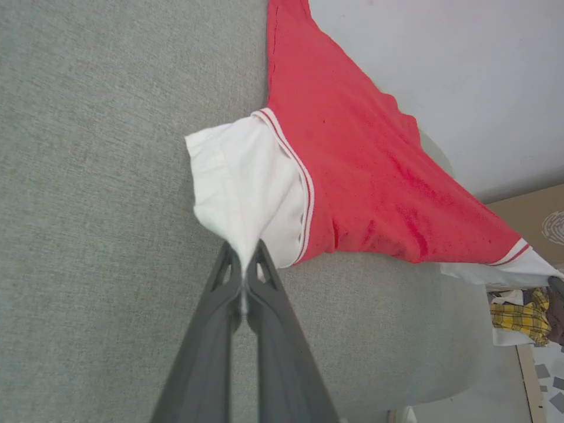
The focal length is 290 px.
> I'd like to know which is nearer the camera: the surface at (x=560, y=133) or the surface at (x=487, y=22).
the surface at (x=487, y=22)
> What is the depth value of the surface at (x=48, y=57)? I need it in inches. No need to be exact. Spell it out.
six inches
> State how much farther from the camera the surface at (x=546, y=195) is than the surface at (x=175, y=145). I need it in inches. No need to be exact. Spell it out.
thirty inches
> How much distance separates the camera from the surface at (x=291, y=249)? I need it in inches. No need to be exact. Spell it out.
eight inches
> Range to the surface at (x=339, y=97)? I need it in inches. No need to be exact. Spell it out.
twelve inches
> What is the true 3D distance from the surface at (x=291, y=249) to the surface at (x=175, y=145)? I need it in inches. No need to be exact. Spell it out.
four inches
